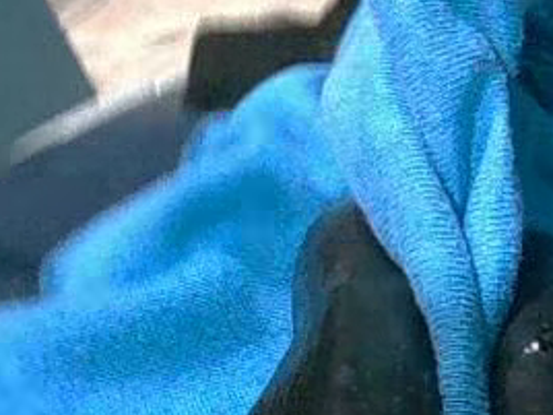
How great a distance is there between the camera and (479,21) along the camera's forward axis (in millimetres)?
80

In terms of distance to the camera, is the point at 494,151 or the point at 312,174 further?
the point at 312,174

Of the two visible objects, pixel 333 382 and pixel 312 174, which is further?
pixel 312 174

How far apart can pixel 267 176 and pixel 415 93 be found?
0.171 feet

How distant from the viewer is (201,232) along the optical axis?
12.0 centimetres

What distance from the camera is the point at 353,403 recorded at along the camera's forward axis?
0.062 meters

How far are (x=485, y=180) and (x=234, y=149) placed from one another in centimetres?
6.7

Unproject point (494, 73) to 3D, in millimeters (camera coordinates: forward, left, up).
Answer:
(77, -20, 13)

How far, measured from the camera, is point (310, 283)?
7.6 cm

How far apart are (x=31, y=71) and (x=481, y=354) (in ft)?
1.361

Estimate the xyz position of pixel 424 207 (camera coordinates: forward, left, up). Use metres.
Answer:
(0.071, -0.013, 0.000)

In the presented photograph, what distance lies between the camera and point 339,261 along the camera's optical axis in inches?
2.95

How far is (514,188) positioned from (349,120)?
1.8 cm

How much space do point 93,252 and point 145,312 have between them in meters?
0.017

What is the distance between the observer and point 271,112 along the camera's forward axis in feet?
0.467

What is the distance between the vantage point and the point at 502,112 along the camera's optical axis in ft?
0.250

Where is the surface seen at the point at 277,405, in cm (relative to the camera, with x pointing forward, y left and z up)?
(6.3, 0.0, -1.5)

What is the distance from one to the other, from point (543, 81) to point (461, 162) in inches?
1.16

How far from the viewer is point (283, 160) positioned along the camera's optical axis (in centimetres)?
12.9

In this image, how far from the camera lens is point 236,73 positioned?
31.3cm
